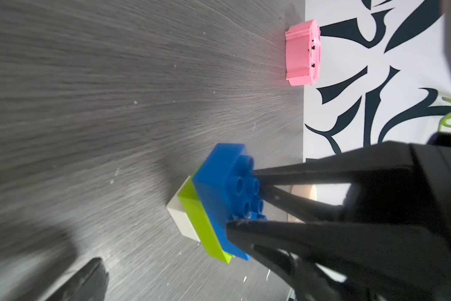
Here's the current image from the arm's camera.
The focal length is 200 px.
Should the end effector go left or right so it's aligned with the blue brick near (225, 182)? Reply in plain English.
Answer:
The blue brick near (225, 182) is positioned to the gripper's right.
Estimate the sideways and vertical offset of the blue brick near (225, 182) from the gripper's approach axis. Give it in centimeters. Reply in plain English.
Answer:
Aligning the claw with the blue brick near (225, 182) in the gripper frame takes 1.4 centimeters right and 3.4 centimeters up.
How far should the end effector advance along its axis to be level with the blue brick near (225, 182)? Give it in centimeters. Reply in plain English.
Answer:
The approach-axis offset between the TCP and the blue brick near (225, 182) is 1.8 centimeters.
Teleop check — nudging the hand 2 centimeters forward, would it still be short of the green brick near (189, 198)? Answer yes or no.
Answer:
yes
